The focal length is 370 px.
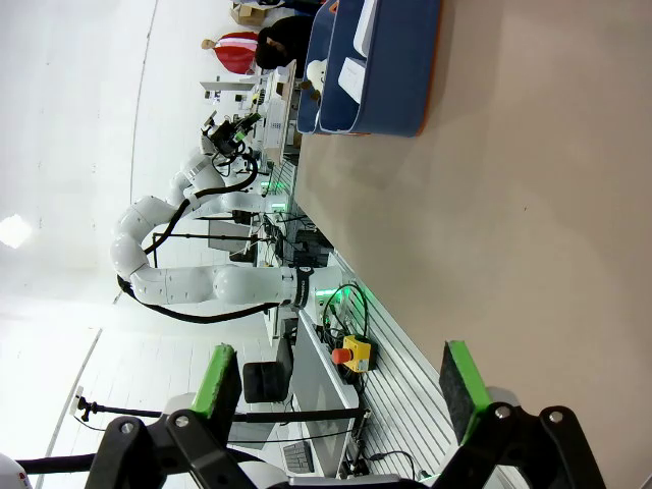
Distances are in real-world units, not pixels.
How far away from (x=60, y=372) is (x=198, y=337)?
1560 millimetres

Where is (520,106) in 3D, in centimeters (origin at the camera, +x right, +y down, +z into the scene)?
(18.1, -13.6, 29.5)

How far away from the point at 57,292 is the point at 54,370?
4.739 feet

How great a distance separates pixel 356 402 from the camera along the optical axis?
38.10 inches

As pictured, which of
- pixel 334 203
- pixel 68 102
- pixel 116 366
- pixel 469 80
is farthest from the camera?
pixel 68 102

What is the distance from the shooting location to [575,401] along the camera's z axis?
0.22m

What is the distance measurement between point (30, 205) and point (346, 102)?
505.6 centimetres

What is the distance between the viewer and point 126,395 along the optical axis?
2755mm

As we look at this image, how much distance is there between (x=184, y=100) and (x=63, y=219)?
224.2 centimetres

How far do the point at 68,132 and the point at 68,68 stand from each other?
879 mm

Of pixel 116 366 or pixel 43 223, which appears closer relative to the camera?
pixel 116 366

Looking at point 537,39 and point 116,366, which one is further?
point 116,366

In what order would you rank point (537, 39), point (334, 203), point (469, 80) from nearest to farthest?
point (537, 39) → point (469, 80) → point (334, 203)

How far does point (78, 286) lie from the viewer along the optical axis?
3.98 metres

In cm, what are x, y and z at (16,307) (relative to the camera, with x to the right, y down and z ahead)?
(-373.2, 67.2, 328.3)

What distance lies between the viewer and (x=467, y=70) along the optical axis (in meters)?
0.37

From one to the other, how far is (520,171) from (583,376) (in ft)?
0.61

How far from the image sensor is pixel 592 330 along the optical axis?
216 millimetres

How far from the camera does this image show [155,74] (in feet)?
13.23

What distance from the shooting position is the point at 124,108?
13.061 ft

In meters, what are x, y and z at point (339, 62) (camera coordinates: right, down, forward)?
(0.023, -0.325, 0.579)

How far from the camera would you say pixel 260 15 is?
4246 mm

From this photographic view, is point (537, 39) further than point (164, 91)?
No
